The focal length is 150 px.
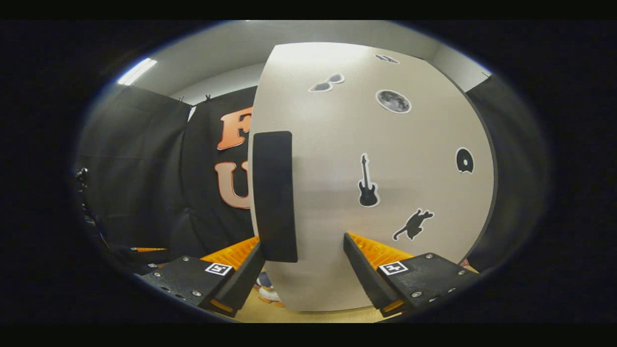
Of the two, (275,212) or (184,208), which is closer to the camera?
(275,212)

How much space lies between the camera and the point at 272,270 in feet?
0.489

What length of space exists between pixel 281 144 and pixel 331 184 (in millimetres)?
70

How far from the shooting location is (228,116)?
69.0 cm

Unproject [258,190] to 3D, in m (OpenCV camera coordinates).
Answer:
(-0.043, 0.016, 0.123)

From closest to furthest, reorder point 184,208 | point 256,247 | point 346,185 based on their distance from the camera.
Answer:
point 256,247 < point 346,185 < point 184,208

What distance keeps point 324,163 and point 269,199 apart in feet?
0.238

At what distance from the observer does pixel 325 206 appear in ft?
0.508

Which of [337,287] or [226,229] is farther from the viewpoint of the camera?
[226,229]

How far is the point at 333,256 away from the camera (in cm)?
14.8

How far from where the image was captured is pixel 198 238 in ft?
1.805

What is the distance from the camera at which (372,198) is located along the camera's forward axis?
0.152 m

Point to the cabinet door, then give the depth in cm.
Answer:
(375, 191), 15.2 cm

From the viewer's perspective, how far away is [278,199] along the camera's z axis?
122mm

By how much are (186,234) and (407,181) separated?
3.126 feet

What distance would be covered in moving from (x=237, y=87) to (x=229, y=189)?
30.41 inches

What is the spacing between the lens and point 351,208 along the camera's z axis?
153mm

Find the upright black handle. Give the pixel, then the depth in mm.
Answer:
(275, 196), 123 mm

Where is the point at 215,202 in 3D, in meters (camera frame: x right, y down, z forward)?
(-0.532, 0.177, 0.719)
